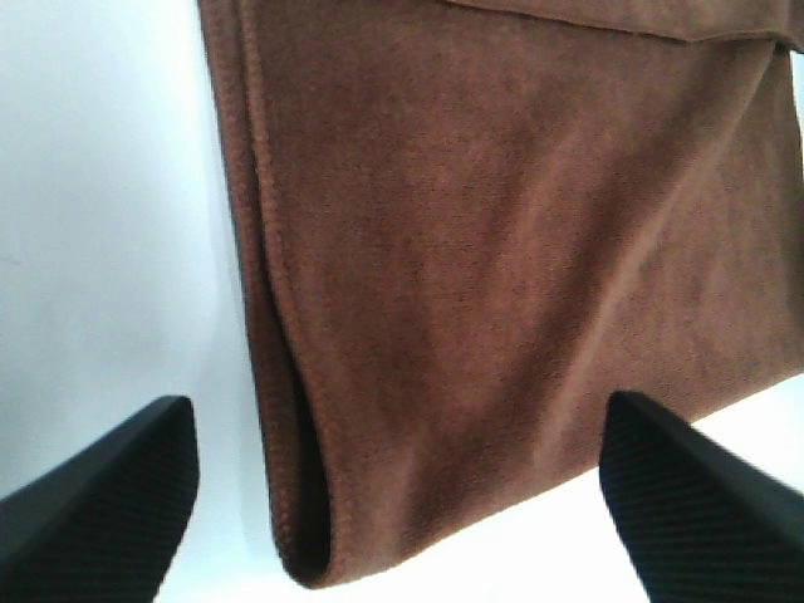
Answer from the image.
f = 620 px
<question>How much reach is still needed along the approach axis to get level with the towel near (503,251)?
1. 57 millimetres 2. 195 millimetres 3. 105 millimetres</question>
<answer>3</answer>
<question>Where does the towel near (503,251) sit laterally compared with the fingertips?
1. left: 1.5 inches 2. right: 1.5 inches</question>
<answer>2</answer>
